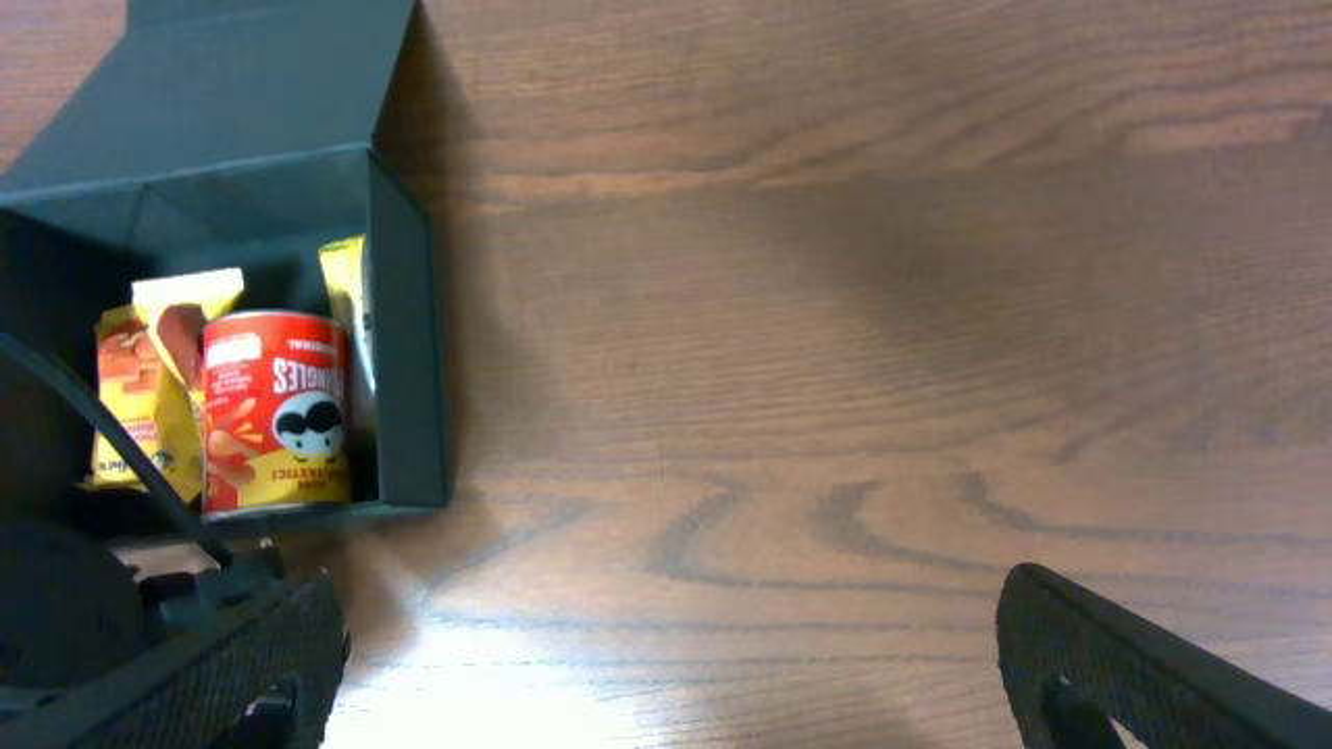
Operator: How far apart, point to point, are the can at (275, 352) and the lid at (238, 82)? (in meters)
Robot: Around 0.172m.
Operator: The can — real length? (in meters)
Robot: Around 0.096m long.
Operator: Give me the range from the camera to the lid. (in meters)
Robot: Looks like 0.381m.
